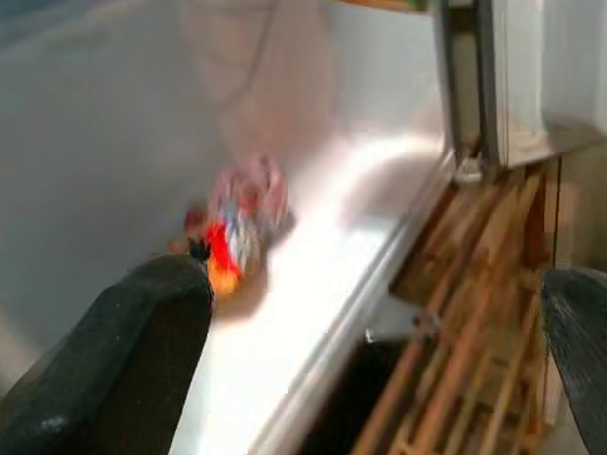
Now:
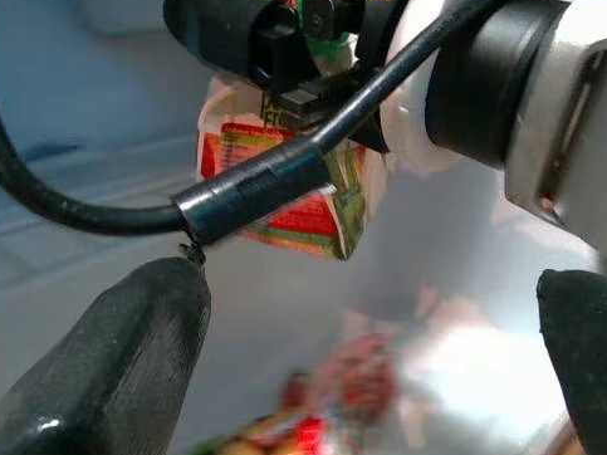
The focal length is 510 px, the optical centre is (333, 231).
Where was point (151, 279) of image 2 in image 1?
on the gripper
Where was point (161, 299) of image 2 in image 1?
on the gripper
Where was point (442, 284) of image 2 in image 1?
[315, 103]
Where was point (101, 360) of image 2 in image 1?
on the gripper
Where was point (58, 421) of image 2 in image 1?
on the gripper
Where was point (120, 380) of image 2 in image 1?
on the gripper
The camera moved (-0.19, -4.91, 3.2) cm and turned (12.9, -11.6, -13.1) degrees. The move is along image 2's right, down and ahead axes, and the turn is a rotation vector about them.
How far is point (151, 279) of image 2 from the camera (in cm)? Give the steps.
Match in image 1: it moves with the camera, so can't triangulate
Depth ~ 8.0 cm
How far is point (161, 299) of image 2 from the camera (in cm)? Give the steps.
Match in image 1: it moves with the camera, so can't triangulate
Depth ~ 7.6 cm
